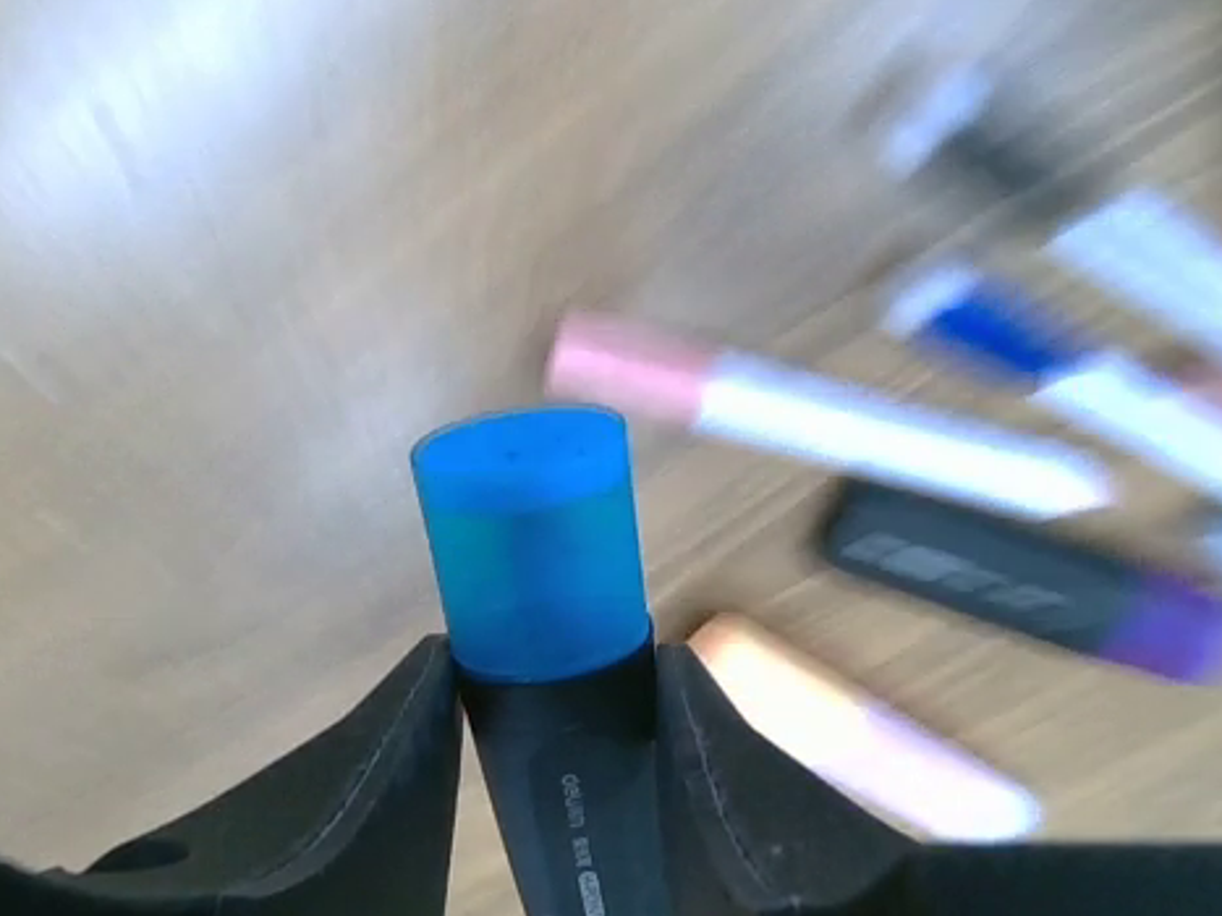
the blue cap at (524, 490) grip opening: 25 millimeters
